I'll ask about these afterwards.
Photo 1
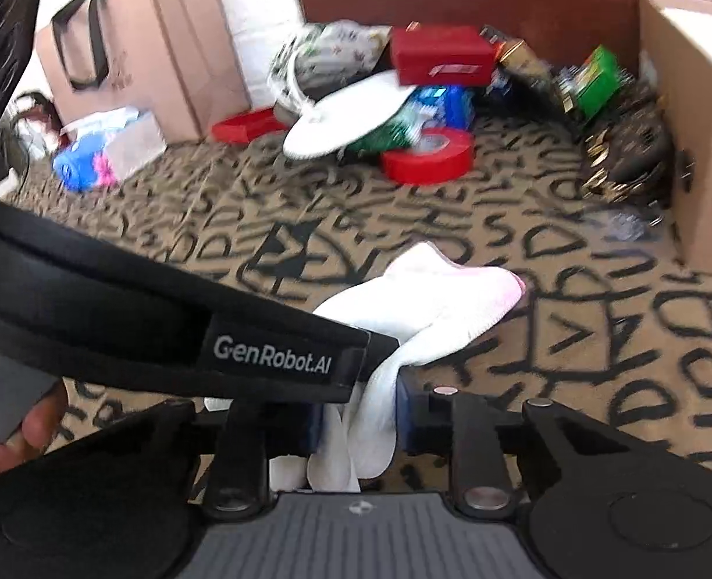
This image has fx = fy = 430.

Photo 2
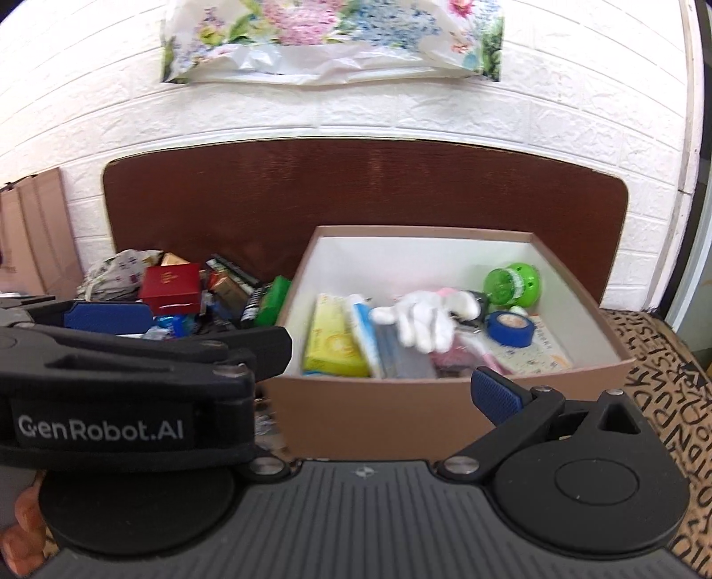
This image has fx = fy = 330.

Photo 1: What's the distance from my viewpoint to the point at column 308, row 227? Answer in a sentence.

The point at column 308, row 227 sits 29.5 centimeters from the camera.

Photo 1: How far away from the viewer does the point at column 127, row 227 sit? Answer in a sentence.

The camera is separated from the point at column 127, row 227 by 37.6 centimeters.

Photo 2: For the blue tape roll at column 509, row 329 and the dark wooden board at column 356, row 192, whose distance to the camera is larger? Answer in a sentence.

Of the blue tape roll at column 509, row 329 and the dark wooden board at column 356, row 192, the more remote from the camera is the dark wooden board.

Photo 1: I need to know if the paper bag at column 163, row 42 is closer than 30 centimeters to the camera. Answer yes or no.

No

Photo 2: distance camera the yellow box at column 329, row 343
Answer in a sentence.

The distance between the lens and the yellow box at column 329, row 343 is 33.8 centimeters.

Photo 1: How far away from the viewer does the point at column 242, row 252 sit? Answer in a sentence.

Seen from the camera, the point at column 242, row 252 lies at a depth of 29.7 centimeters.

